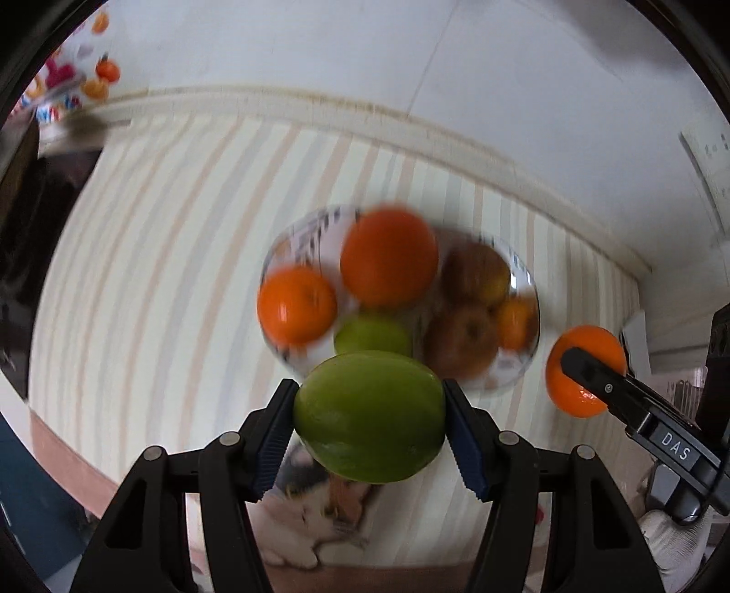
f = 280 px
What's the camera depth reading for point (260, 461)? Approximately 0.065 metres.
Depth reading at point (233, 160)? 0.262 metres from the camera.
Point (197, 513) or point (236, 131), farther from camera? Point (236, 131) is farther.
